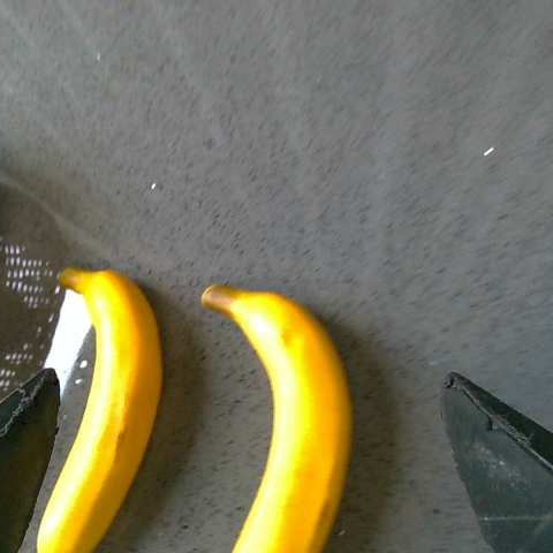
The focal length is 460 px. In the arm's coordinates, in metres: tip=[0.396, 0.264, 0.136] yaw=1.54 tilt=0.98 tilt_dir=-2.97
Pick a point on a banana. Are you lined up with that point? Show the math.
Banana: at (289, 519)
Spot straight below the gripper: (306, 442)
Offset right in the picture ≈ -0.010 m
Offset up in the picture ≈ -0.033 m
Picture right, in the arm's axes = (cos(yaw), sin(yaw)) = (cos(1.54), sin(1.54)) = (0.031, 1.000)
Picture up, in the arm's axes = (-sin(yaw), cos(yaw)) = (-1.000, 0.031)
Move = offset right × picture right + offset up × picture up = -0.010 × (0.031, 1.000) + (-0.033) × (-1.000, 0.031) = (0.033, -0.011) m
Goal = tip + move = (0.396, 0.264) + (0.033, -0.011) = (0.429, 0.253) m
Length of the move = √(0.033² + (-0.011)²) = 0.035 m
Lined up (within 0.02 m)? 0.035 ≥ 0.02, so no
